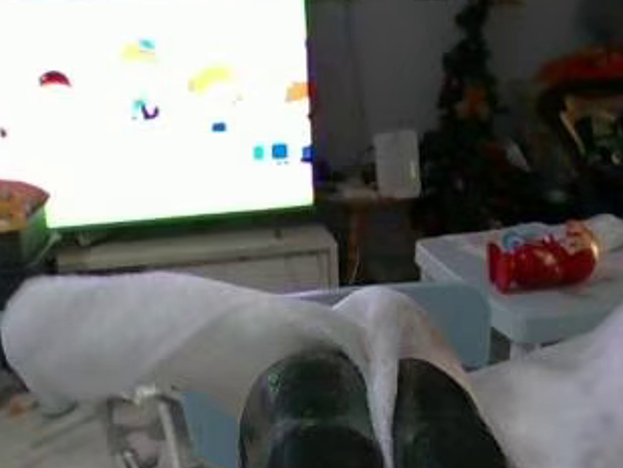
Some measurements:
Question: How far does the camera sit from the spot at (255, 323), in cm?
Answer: ~10.1 cm.

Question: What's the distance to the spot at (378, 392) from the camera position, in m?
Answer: ~0.085 m.

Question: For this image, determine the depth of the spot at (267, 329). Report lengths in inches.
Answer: ~3.9 in.

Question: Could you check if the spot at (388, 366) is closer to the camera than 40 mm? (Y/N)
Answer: N.

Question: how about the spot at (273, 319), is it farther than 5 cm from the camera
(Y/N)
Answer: Y.

